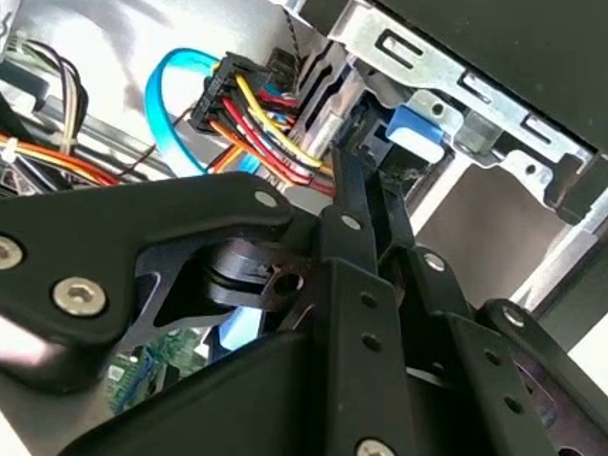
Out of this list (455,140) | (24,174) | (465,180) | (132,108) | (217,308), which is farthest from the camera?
(132,108)

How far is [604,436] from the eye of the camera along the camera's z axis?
9.2cm

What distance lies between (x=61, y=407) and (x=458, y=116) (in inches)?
5.08

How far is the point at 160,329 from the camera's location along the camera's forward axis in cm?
11.0

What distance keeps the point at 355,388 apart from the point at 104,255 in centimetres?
3.9

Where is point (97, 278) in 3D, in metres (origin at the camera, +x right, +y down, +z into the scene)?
(-0.028, 0.007, 0.075)

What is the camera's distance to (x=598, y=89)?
143mm

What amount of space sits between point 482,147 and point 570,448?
9.4cm

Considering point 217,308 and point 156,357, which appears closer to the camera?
point 217,308

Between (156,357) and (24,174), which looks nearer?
(24,174)

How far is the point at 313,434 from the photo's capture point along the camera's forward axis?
0.229 ft

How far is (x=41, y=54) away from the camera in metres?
0.26

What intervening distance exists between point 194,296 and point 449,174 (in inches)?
3.70

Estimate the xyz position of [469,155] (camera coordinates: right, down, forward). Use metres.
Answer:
(0.050, -0.022, 0.168)

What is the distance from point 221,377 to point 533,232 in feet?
0.51

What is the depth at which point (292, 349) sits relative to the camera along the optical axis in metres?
0.09

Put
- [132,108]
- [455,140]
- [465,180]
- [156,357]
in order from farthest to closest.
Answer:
[156,357] > [132,108] > [465,180] > [455,140]

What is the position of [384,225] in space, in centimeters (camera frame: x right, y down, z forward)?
(2.0, -0.1, 14.1)

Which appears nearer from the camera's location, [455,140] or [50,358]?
[50,358]

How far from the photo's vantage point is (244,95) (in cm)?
17.3

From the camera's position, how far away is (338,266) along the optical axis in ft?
0.32

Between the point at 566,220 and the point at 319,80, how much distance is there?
10.9cm

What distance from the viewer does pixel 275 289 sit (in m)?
0.12
